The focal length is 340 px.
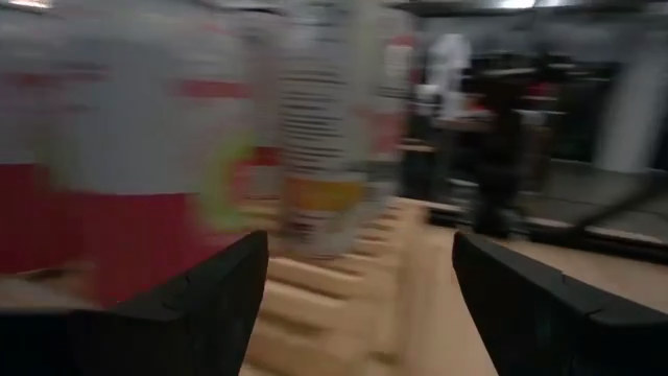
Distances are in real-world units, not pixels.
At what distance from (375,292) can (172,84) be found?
12.6cm

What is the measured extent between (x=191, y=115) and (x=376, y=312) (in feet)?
0.367

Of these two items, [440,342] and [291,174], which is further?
[440,342]

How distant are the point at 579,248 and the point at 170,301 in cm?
81.7

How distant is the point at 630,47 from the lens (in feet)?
12.277

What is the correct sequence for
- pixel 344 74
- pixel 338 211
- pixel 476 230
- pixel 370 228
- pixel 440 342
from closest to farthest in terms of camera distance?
pixel 344 74
pixel 338 211
pixel 370 228
pixel 440 342
pixel 476 230

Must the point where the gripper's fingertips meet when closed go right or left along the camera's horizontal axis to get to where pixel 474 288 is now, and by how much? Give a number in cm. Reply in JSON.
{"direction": "right", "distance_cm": 2.8}

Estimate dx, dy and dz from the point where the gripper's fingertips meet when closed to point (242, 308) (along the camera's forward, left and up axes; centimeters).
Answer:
(-2.6, 3.3, -1.0)

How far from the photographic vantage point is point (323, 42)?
0.167 metres

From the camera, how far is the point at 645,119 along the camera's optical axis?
383.9cm

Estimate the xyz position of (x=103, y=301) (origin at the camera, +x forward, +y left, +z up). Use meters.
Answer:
(0.133, 0.093, -0.044)

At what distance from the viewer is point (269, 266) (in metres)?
0.180

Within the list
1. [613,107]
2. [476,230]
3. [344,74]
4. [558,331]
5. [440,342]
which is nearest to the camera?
[558,331]

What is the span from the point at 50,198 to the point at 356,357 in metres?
0.156

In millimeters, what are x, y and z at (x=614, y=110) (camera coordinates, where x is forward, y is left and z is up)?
(3921, -3264, 952)

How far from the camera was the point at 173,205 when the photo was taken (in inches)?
4.64

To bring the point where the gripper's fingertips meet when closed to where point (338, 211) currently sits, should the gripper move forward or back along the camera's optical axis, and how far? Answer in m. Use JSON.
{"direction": "forward", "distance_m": 0.080}

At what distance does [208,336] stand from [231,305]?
0.011 m

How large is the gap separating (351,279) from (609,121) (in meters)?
5.051

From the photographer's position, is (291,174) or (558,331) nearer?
(558,331)

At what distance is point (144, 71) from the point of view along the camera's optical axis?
105mm

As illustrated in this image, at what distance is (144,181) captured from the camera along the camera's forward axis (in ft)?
0.372

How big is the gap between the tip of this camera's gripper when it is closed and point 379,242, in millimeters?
113

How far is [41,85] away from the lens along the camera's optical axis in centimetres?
14.3

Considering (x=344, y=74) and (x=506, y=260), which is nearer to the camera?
(x=506, y=260)

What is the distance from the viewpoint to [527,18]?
368.0cm

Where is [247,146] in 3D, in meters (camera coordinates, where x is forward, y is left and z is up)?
(0.135, 0.035, 0.018)
